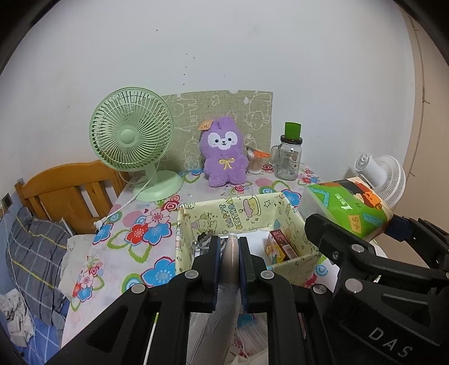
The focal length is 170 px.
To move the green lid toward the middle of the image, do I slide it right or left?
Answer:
Left
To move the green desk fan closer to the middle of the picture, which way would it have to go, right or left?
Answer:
Right
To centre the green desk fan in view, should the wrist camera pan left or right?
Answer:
Left
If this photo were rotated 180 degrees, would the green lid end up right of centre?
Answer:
No
